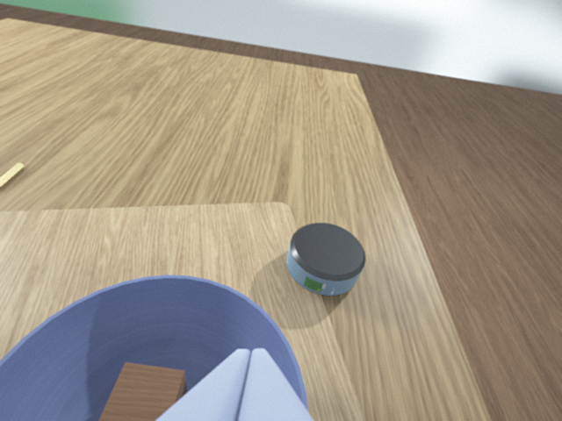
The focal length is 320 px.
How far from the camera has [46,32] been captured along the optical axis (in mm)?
883

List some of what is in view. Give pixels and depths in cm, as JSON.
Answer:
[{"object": "cube", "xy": [144, 393], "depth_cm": 21.0}, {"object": "can", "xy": [325, 259], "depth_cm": 33.7}]

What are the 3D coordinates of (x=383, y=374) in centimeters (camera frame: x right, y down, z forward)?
(9.3, 14.9, 29.0)

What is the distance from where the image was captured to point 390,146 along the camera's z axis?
2476 millimetres

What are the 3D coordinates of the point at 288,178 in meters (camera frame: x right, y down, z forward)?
(0.012, -0.051, 0.507)

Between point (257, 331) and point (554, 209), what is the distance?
2.593m

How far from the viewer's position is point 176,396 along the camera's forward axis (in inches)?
8.35

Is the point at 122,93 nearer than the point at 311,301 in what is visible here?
No

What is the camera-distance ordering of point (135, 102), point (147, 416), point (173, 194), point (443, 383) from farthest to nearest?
point (135, 102) → point (173, 194) → point (443, 383) → point (147, 416)

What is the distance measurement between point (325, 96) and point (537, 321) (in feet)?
4.564

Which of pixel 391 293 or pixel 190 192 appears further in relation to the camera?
pixel 190 192

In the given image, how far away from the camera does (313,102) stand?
764 millimetres

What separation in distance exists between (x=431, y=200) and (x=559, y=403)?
3.730ft

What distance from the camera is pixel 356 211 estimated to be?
466mm

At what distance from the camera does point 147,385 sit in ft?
0.703

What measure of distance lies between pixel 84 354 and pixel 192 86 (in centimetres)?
63.7

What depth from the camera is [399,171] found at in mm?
2199

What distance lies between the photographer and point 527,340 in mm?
1305
